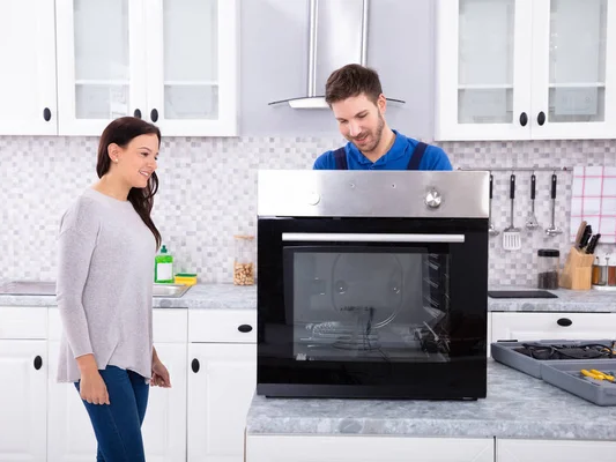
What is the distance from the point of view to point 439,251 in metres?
1.40

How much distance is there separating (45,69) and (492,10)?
196 centimetres

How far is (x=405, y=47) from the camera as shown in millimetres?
3255

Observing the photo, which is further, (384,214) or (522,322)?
(522,322)

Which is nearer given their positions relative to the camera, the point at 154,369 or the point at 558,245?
the point at 154,369

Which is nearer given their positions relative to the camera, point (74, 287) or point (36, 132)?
point (74, 287)

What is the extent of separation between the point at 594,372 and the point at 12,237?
9.22ft

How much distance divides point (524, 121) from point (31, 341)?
225cm

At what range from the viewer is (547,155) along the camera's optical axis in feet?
10.9

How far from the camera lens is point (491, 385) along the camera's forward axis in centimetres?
151

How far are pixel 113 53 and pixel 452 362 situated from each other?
2.24 m

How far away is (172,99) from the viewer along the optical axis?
3.02m

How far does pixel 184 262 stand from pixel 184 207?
0.27 metres

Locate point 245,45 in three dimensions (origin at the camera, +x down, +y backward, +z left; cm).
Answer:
(-88, -326, 29)

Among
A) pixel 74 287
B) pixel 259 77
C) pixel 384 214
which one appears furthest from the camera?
pixel 259 77

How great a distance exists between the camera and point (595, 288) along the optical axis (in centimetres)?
318

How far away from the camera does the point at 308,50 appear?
318 centimetres

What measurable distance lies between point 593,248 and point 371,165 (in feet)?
5.26

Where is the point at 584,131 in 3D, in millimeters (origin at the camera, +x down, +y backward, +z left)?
(-429, -2984, -1186)

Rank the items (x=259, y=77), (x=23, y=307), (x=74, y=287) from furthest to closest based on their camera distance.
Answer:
(x=259, y=77) → (x=23, y=307) → (x=74, y=287)

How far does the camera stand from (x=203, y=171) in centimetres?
333

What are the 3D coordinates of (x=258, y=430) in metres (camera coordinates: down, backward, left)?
(0.37, -1.28, 0.09)

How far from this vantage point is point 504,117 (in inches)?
119
